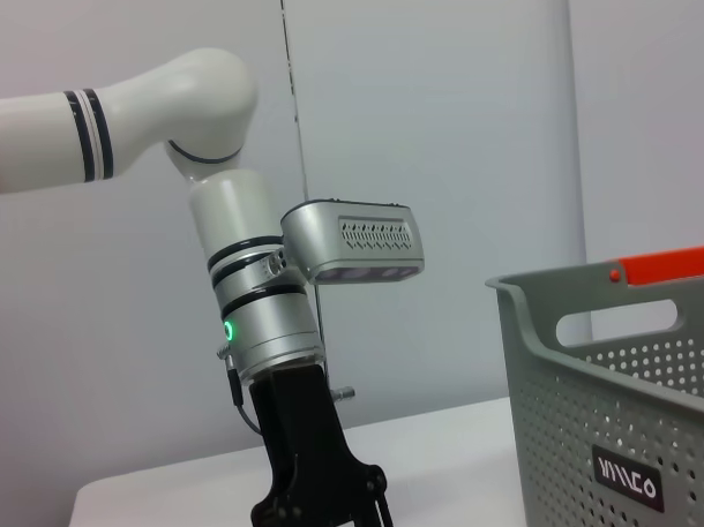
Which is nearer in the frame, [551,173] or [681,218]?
[681,218]

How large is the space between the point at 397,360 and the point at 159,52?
467 mm

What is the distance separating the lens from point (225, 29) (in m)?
0.816

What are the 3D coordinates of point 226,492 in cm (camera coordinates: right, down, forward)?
(-11.9, 21.9, 67.0)

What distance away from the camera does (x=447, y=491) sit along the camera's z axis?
617 mm

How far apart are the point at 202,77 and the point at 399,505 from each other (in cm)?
38.4

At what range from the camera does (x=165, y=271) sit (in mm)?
822

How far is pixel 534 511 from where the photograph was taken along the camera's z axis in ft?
1.631

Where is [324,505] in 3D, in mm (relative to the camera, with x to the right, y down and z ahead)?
(-16, 147, 424)

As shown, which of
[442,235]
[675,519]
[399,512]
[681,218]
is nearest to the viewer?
[675,519]

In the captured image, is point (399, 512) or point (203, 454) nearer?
point (399, 512)

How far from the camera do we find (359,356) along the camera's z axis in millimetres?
885

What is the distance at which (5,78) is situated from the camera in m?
0.772

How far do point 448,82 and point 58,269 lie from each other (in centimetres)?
51.2

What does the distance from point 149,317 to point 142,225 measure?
10.8cm

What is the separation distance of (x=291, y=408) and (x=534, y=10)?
0.658 meters

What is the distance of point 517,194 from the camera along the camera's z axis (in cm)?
90.6

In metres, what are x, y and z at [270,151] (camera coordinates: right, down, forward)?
(-0.097, -0.134, 0.840)

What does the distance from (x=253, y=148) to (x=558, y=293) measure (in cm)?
43.3

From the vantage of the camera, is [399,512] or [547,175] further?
[547,175]

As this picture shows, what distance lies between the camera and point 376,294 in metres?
0.883

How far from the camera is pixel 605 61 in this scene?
821 millimetres

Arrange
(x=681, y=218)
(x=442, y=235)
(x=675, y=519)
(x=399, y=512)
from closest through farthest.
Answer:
(x=675, y=519) → (x=399, y=512) → (x=681, y=218) → (x=442, y=235)
